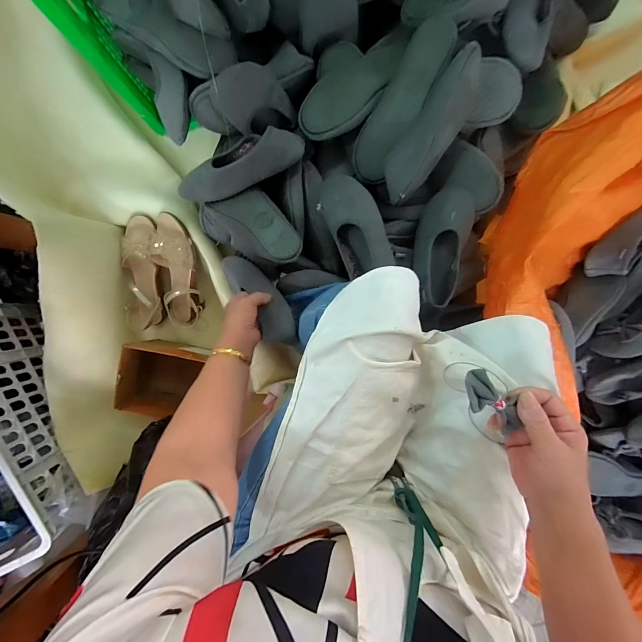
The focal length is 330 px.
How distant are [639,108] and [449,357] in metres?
0.52

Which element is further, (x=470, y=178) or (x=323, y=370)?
(x=470, y=178)

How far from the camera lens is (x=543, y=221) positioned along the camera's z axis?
536 millimetres

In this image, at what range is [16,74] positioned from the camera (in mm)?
763

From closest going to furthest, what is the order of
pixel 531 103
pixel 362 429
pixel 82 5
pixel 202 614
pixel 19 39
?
pixel 202 614 → pixel 362 429 → pixel 82 5 → pixel 531 103 → pixel 19 39

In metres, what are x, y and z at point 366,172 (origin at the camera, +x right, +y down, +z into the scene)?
(0.084, -0.274, 0.602)

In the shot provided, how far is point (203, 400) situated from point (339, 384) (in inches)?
6.56

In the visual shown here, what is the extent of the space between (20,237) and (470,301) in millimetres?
864

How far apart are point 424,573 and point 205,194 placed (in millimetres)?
614

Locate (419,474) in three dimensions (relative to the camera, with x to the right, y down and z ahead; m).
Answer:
(0.132, 0.207, 0.437)

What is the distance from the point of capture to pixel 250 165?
55.6 cm

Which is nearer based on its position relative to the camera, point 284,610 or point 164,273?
point 284,610

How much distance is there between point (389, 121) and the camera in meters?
0.55

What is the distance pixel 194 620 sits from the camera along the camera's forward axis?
17.4 cm

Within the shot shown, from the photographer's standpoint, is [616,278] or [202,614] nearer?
[202,614]

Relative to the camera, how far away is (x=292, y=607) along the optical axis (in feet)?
0.61

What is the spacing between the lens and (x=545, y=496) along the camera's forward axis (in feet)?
1.04

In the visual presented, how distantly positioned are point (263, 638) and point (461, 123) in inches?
26.79

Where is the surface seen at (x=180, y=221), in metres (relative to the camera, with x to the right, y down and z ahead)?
(-0.291, -0.206, 0.675)

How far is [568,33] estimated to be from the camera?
0.71 metres

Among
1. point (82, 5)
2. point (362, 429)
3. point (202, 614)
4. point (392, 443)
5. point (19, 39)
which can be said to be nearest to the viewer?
point (202, 614)

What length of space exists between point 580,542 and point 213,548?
0.33 metres

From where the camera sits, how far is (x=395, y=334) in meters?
0.38
